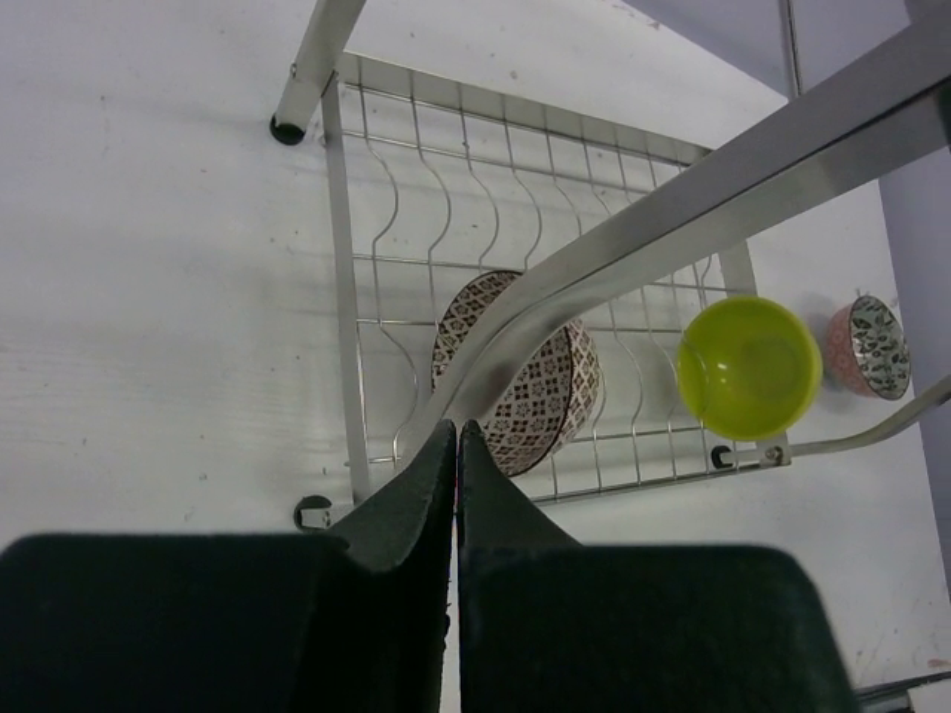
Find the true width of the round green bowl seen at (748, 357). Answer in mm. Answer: 113
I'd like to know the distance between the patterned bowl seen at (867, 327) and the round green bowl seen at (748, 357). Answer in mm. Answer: 289
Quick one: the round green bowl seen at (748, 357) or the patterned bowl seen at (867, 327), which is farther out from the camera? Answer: patterned bowl
